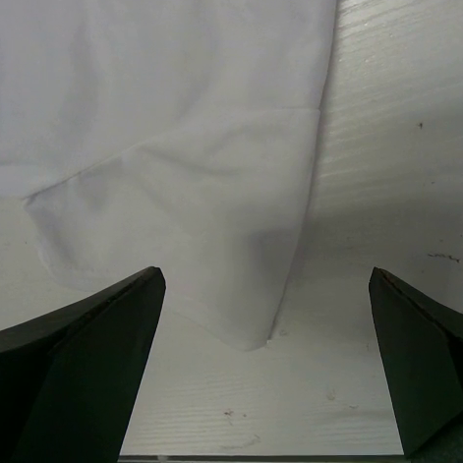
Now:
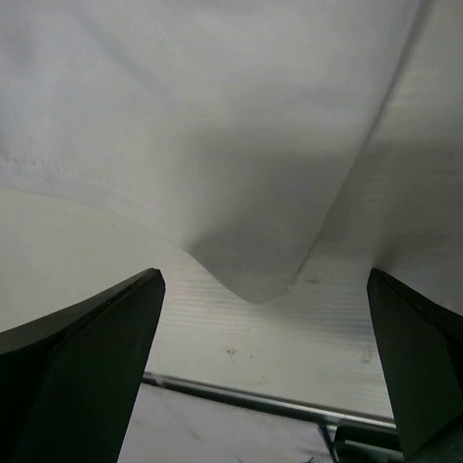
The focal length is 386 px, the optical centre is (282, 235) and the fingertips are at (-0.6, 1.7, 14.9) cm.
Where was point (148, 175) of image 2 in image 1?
[172, 270]
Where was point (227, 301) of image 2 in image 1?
[224, 363]
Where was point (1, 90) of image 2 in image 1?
[83, 225]
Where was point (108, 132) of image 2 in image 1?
[147, 245]
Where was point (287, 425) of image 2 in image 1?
out of view
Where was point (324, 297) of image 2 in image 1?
[295, 346]
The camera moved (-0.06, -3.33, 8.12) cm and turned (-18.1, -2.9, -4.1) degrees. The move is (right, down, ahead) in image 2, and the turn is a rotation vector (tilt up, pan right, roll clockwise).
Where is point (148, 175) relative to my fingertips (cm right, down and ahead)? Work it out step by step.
In image 1: (172, 270)
Lens distortion: small
Without the rotation = (172, 270) rotated by (18.1, 2.9, 4.1) degrees = (193, 139)
Parallax in x = 193 - 148 = 45 px
Pixels from centre = 193 - 282 = -89 px
Depth = (focal length · move right - pixels from centre · move ahead) / parallax = (386 · (-0.06) - (-89) · 8.12) / 45 = (-23.16 - (-722.68)) / 45 = 699.52 / 45 = 15.5 cm
Right of the camera = (x - centre x) · depth / focal length = (148 - 282) · 15.5 / 386 = -5.4 cm
Down from the camera = (y - centre y) · depth / focal length = (175 - 235) · 15.5 / 386 = -2.4 cm
From the fingertips = (right, down, depth) - fingertips = (-5.4, -2.4, 15.5) - (-0.6, 1.7, 14.9) = (-4.8, -4.1, 0.6) cm
Between the fingers? no
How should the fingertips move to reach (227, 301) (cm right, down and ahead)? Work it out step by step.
In image 1: (224, 363)
Lens distortion: small
Without the rotation = (224, 363) rotated by (18.1, 2.9, 4.1) degrees = (242, 233)
Parallax in y = 233 - 301 = -68 px
Pixels from centre = 233 - 235 = -2 px
Depth = (focal length · move down - pixels from centre · move ahead) / parallax = (386 · (-3.33) - (-2) · 8.12) / (-68) = (-1285.38 - (-16.24)) / (-68) = -1269.14 / (-68) = 18.7 cm
Right of the camera = (x - centre x) · depth / focal length = (227 - 282) · 18.7 / 386 = -2.7 cm
Down from the camera = (y - centre y) · depth / focal length = (301 - 235) · 18.7 / 386 = 3.2 cm
From the fingertips = (right, down, depth) - fingertips = (-2.7, 3.2, 18.7) - (-0.6, 1.7, 14.9) = (-2.1, 1.5, 3.8) cm
Between the fingers? no
